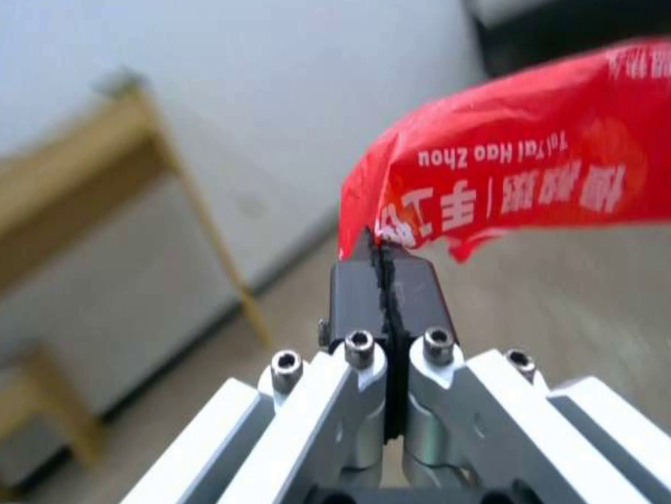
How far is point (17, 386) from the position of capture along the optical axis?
123.3cm

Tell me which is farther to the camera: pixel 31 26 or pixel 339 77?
pixel 339 77

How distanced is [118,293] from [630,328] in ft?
5.341

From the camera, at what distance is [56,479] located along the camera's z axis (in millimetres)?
1357

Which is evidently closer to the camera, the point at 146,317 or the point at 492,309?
the point at 492,309

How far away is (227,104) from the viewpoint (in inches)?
60.20

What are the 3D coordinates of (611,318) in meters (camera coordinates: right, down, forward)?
(0.500, 0.090, 0.641)

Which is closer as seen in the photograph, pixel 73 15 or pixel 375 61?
pixel 73 15

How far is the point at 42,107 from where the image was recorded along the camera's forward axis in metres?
1.292

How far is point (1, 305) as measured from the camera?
1.347m

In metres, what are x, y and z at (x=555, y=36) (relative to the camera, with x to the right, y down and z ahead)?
(0.972, -0.716, 1.570)

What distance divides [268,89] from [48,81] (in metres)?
0.778

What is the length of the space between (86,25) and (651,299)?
1727 mm

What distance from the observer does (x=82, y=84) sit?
52.12 inches

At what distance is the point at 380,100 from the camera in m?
1.789

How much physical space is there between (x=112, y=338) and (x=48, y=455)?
0.441 meters

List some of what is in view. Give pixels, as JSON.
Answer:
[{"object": "red wrapper", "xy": [521, 184]}]

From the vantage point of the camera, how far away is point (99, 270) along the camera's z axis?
1.437m
